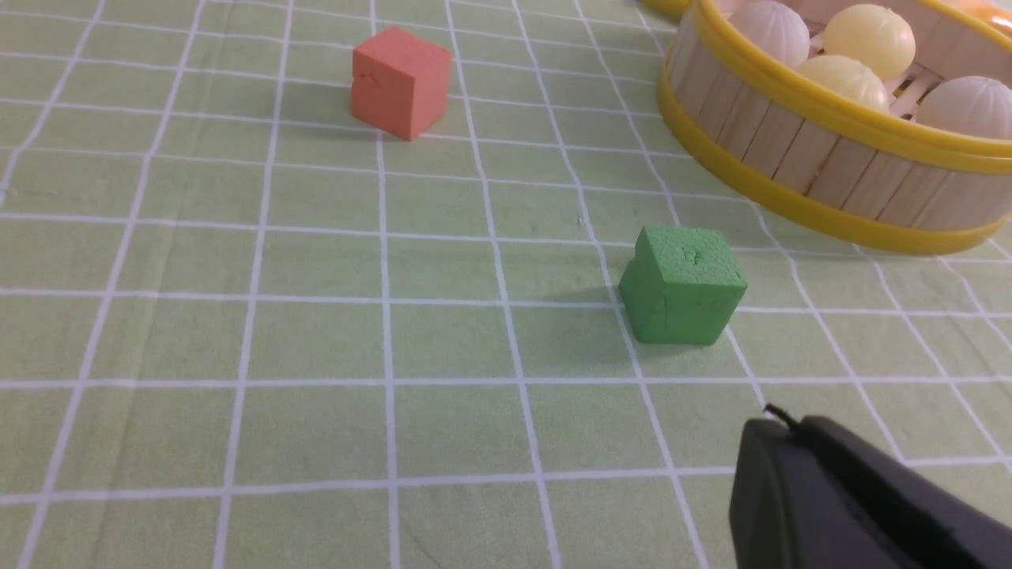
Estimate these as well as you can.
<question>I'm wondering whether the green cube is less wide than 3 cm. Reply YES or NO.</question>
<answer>NO</answer>
